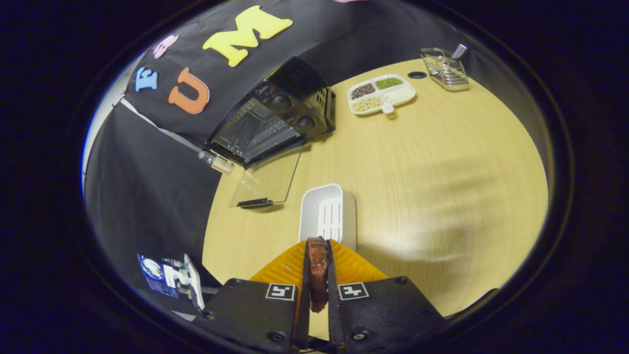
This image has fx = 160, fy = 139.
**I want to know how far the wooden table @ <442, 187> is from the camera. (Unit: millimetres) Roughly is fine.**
164 millimetres

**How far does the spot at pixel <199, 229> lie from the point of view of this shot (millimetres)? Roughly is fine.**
767 millimetres

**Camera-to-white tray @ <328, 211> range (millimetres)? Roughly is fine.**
244 millimetres

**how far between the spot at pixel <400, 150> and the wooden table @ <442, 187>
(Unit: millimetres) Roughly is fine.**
102 millimetres

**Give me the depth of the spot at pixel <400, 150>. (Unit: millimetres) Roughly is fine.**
235 millimetres

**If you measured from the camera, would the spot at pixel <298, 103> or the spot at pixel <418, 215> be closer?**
the spot at pixel <418, 215>

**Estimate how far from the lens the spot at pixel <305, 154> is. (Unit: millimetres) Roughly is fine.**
383 millimetres

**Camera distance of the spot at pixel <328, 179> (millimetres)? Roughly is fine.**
296 millimetres

